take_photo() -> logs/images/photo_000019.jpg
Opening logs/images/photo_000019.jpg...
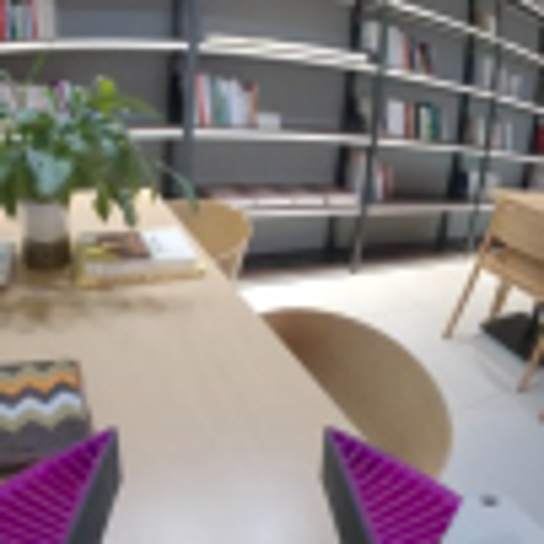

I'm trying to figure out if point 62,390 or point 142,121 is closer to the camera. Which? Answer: point 62,390
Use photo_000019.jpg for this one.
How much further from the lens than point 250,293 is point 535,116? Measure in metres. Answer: about 0.92 m
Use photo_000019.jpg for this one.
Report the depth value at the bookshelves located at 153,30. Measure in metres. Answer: about 2.05 m
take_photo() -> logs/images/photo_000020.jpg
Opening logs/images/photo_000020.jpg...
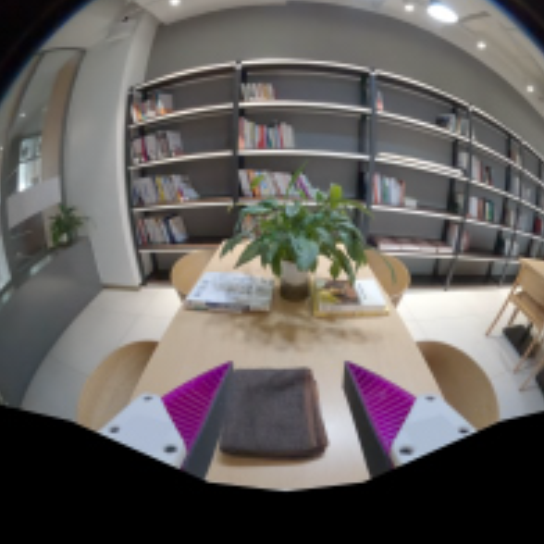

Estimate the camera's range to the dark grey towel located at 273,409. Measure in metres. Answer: about 0.37 m
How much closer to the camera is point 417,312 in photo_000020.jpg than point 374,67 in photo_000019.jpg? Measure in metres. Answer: 0.47 m
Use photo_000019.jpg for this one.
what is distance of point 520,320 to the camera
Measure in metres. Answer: about 2.41 m
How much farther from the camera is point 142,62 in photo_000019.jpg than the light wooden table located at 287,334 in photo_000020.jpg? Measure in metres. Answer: 1.50 m
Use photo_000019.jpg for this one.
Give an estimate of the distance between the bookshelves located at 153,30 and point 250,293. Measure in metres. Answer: about 1.46 m
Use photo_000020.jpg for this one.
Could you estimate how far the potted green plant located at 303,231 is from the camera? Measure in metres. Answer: about 0.62 m
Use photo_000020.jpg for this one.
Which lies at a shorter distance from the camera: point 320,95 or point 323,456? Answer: point 323,456
